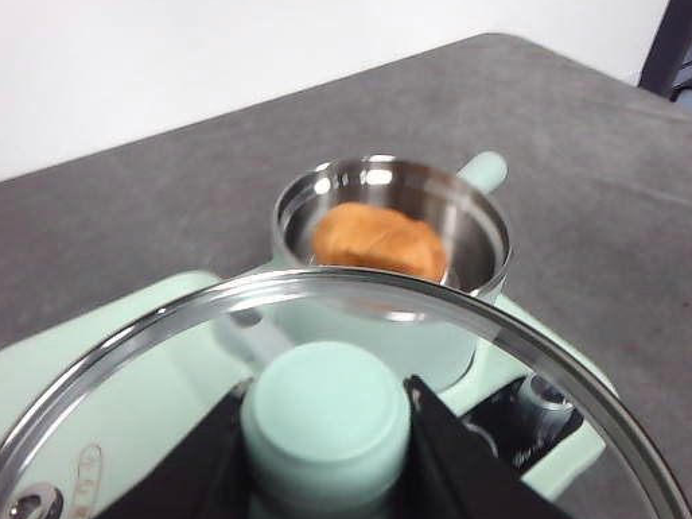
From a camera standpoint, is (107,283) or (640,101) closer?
(107,283)

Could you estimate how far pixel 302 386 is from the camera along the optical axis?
0.11 m

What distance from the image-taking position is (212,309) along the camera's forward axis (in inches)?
7.06

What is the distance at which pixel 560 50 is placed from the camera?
120.1cm

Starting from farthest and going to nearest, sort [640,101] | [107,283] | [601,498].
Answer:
[640,101]
[107,283]
[601,498]

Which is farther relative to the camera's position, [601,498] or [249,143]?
[249,143]

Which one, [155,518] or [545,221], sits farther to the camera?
[545,221]

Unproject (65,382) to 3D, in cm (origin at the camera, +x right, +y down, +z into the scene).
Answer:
(-7.4, 3.2, 16.0)

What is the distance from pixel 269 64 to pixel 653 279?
506mm

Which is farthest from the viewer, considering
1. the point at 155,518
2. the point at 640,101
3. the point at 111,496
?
the point at 640,101

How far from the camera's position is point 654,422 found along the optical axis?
474 mm

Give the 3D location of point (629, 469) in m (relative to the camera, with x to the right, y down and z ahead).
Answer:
(0.066, 0.049, 0.147)

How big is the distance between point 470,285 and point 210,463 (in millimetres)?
362

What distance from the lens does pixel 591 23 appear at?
1223mm

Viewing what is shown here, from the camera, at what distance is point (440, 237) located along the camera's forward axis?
45.7 cm

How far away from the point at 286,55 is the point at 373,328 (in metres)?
0.54

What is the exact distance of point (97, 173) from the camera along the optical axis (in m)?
0.66

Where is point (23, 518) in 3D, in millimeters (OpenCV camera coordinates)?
(-76, 61, 143)

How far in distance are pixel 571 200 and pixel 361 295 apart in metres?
0.56

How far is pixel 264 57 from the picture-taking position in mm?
766

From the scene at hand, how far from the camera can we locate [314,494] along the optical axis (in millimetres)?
97

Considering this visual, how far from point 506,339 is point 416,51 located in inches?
33.16

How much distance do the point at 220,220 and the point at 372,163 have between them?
0.700 ft
